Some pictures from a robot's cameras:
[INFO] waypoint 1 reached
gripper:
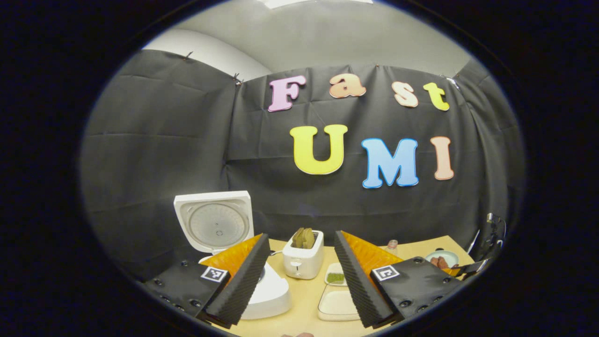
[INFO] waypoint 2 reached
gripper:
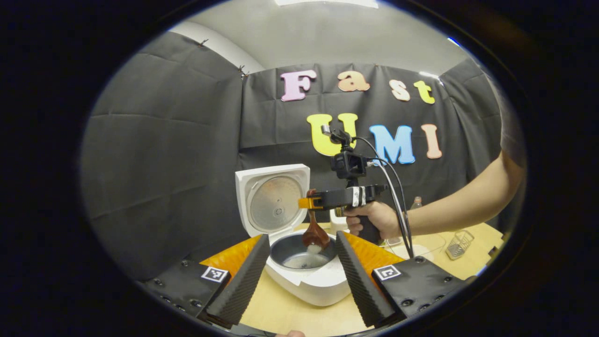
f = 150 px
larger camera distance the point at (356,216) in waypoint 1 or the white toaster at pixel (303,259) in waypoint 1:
the point at (356,216) in waypoint 1
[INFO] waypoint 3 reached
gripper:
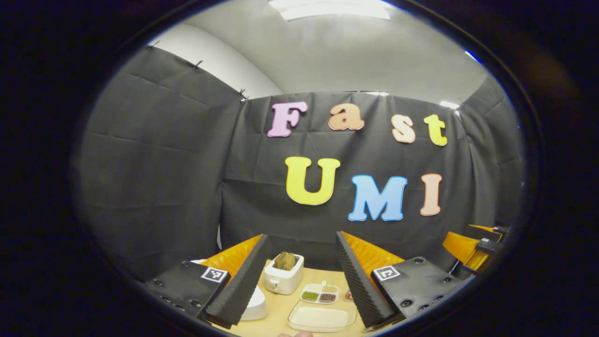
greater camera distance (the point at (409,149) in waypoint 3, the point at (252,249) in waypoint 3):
the point at (409,149) in waypoint 3
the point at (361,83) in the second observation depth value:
91.7 cm
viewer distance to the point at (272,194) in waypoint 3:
83.2 cm
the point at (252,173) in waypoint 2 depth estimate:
36.6 cm
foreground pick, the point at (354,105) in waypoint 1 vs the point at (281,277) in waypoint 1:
the point at (281,277) in waypoint 1
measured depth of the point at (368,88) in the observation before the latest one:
91.4 cm
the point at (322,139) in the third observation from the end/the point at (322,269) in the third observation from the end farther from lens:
the point at (322,139) in the third observation from the end
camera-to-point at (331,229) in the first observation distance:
85.9 cm
